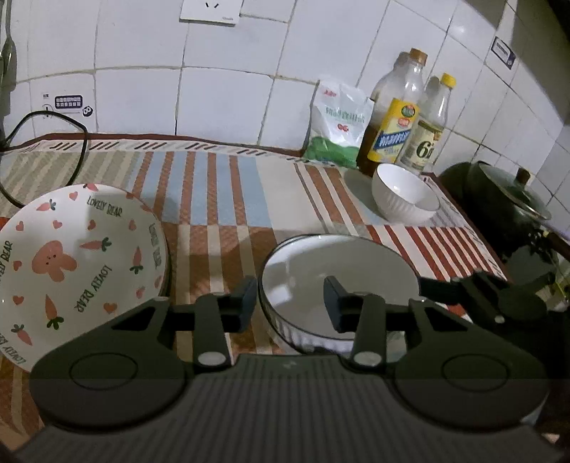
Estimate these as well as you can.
Question: Verify: the point at (252,124) has smaller depth from the camera than the point at (441,290).
A. Yes
B. No
Answer: B.

Question: Verify: the point at (82,193) has smaller depth from the camera than the point at (436,19).
A. Yes
B. No
Answer: A.

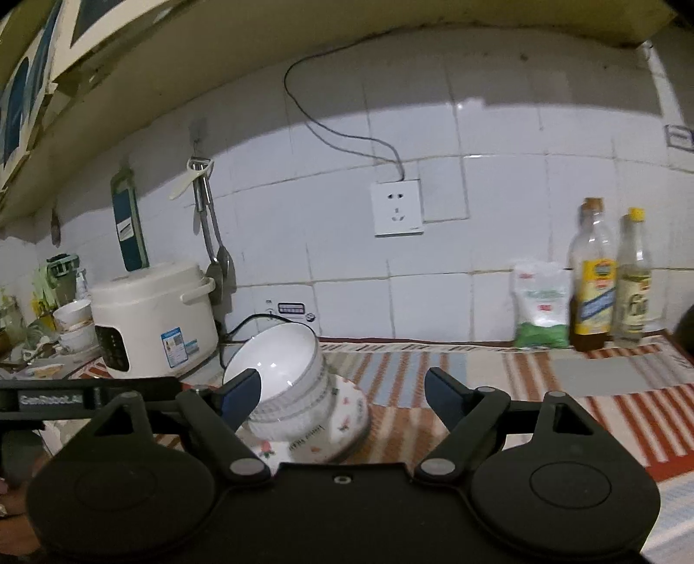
Question: Verify: the point at (347,279) has smaller depth from the camera than the point at (522,218).
A. No
B. Yes
Answer: A.

Question: Verify: the point at (562,271) has smaller depth from the camera than the point at (418,310).
A. Yes
B. No
Answer: A.

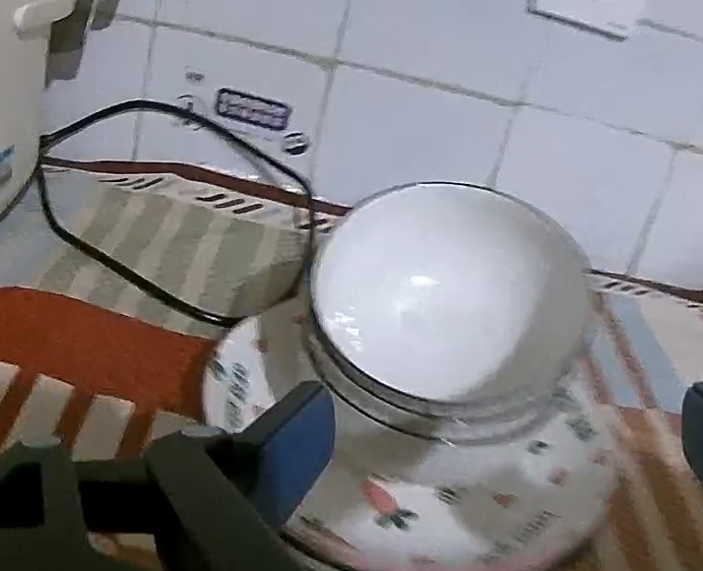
Question: Verify: the point at (355,245) has smaller depth from the camera than the point at (143,1).
A. No
B. Yes
Answer: B.

Question: Verify: the point at (688,221) has smaller depth from the camera than the point at (574,422).
A. Yes
B. No
Answer: B.

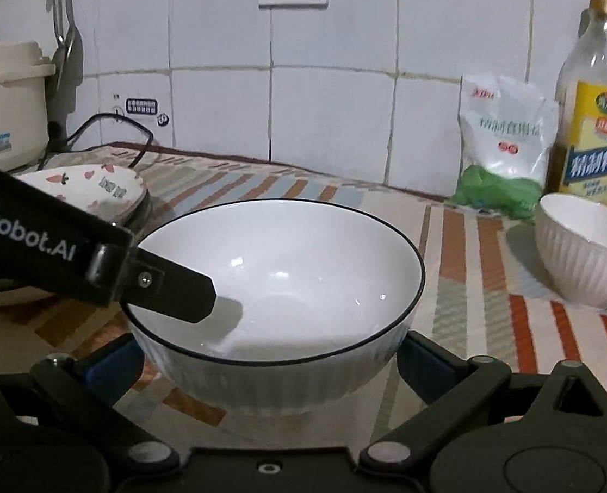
Question: Verify: the point at (277,335) has smaller depth from the camera than the point at (257,184).
A. No
B. Yes
Answer: B.

Question: Verify: the point at (377,432) has smaller depth from the camera than the point at (179,168).
A. No
B. Yes
Answer: B.

